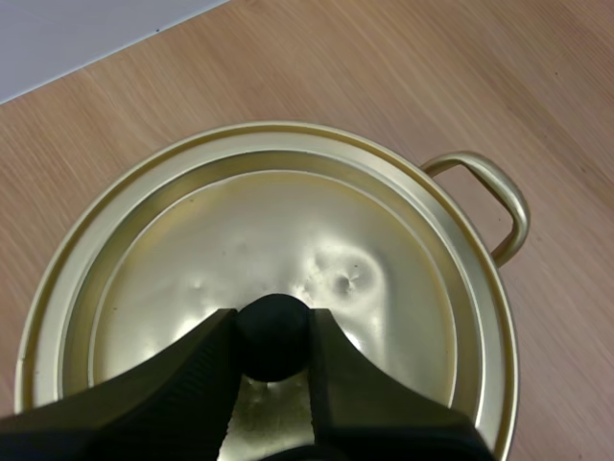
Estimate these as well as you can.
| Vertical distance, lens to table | 8.8 inches |
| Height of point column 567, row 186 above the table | 0.0 inches |
